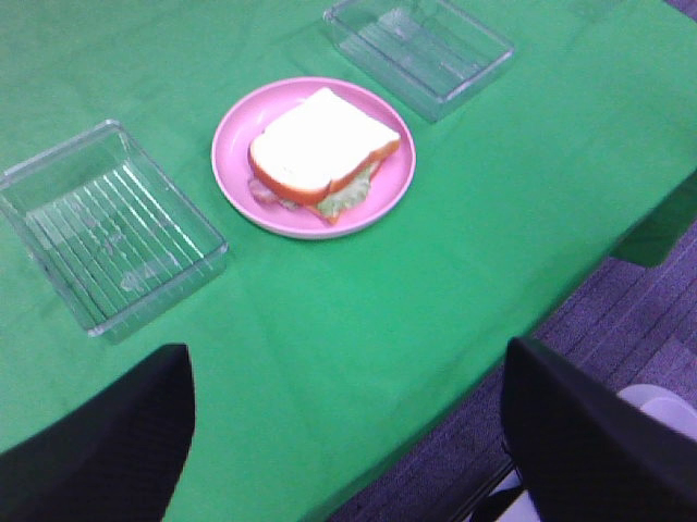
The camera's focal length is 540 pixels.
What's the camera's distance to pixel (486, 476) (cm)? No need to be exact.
Approximately 103 cm.
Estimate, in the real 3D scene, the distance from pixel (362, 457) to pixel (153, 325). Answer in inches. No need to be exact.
My estimate is 8 in.
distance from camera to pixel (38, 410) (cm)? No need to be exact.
Close to 44 cm.
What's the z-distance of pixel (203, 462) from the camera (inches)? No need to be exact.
17 in.
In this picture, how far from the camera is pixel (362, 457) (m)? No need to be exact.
The camera is 0.44 m from pixel (362, 457).
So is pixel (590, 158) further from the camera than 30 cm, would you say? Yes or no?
Yes.
